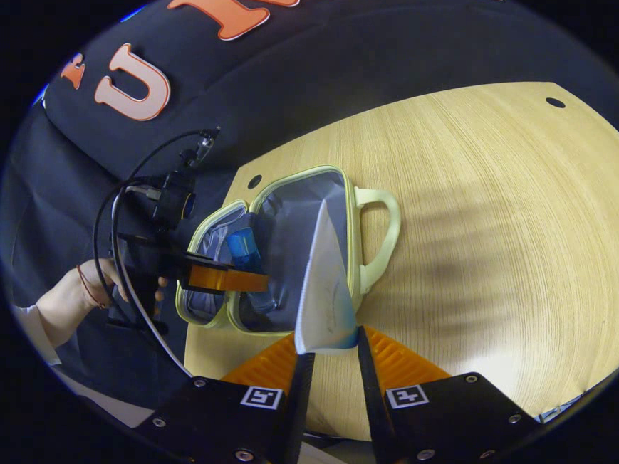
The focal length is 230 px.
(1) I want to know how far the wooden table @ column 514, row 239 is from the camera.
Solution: 8.3 in.
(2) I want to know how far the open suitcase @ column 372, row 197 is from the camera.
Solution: 12.0 in.
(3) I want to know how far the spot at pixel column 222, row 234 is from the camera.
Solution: 20.8 in.
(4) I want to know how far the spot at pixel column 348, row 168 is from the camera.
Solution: 17.8 in.
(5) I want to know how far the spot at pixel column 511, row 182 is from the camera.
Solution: 9.5 in.
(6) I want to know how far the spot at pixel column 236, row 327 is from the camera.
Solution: 11.4 in.
